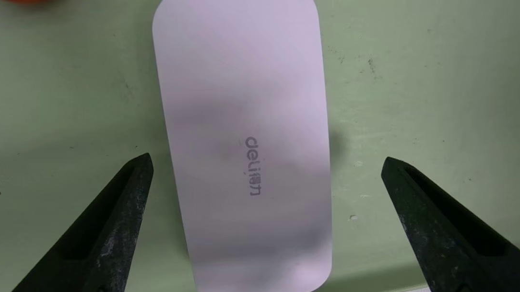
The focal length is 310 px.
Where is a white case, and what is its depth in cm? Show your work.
Pixel: (243, 148)
Edge pixels: (171, 155), (328, 140)
Span in pixels = √((328 - 171)² + (155 - 140)²) = 158 px
Actual span ≈ 6.0 cm
Distance from the camera = focal length × actual span / span in pixels = 310 × 6.0 / 158 = 11.8 cm
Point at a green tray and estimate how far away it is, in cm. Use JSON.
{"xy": [32, 120], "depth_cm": 13.6}
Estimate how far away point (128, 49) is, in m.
0.133
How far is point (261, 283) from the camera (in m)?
0.134
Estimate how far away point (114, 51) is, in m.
0.133
